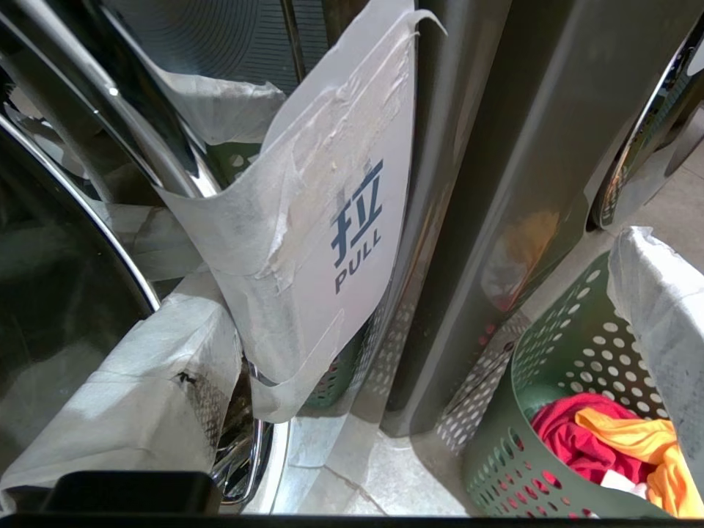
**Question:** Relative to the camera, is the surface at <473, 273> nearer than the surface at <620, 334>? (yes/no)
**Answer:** yes

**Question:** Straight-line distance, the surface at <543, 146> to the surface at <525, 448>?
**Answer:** It's about 0.272m.

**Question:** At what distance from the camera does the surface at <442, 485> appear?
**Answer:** Estimated at 0.626m.

